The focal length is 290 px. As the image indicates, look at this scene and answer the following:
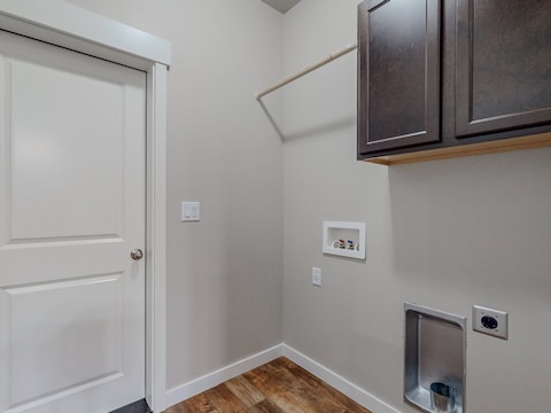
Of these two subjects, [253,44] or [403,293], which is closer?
[403,293]

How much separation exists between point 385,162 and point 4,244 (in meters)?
1.87

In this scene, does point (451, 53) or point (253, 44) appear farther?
point (253, 44)

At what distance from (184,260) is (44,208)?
757mm

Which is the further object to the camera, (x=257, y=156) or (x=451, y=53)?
(x=257, y=156)

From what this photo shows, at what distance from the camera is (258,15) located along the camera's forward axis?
2.09m

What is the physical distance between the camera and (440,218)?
1448 mm

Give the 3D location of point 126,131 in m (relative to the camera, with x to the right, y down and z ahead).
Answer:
(-0.83, -0.42, 1.56)

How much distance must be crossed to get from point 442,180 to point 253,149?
114 centimetres

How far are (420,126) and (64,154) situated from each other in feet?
5.29

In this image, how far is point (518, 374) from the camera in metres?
1.25

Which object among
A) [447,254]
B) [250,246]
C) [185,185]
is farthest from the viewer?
[250,246]

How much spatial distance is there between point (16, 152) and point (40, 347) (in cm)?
94

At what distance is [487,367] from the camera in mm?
1317

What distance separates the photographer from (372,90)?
53.4 inches

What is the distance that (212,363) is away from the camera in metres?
1.84

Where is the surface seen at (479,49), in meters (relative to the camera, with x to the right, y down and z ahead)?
(0.68, -0.53, 1.07)

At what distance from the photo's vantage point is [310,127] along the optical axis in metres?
2.02

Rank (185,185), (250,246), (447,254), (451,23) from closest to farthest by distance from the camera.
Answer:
(451,23), (447,254), (185,185), (250,246)

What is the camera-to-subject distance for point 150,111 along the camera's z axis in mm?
1584

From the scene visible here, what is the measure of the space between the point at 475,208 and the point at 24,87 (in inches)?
82.1

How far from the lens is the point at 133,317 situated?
1.60 meters

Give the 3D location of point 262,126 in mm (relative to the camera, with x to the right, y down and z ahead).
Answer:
(-106, -571, 2095)
